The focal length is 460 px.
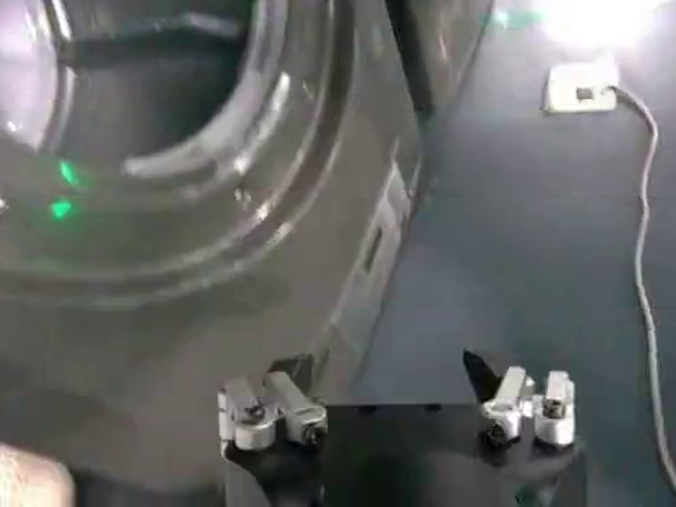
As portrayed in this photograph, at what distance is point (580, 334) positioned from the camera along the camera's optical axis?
0.50 meters

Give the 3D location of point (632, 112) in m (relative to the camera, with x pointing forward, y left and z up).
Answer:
(0.636, -0.434, 0.208)

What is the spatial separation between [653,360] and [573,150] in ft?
1.04

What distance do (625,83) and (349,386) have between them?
60.7 centimetres

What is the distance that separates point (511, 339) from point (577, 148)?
0.31 m

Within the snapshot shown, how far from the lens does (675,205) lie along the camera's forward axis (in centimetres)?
54.2

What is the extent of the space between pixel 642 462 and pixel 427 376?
234mm

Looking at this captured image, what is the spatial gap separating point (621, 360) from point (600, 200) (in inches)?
8.71

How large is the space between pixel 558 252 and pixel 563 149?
179 mm

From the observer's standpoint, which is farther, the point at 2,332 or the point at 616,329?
the point at 616,329

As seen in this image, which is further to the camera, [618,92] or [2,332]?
[618,92]

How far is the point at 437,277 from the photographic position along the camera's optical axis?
1.997 feet

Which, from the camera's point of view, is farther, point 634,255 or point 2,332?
point 634,255

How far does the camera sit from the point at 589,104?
654mm

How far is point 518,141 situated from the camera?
0.69 meters

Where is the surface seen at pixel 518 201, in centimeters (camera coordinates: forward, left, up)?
(62.7, -25.6, 7.3)

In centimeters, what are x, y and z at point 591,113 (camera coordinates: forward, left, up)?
(65.9, -38.3, 21.1)

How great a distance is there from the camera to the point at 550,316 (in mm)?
529

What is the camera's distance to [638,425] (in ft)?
1.43

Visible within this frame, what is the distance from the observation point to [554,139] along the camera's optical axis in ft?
2.17

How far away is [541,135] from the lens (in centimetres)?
67.5
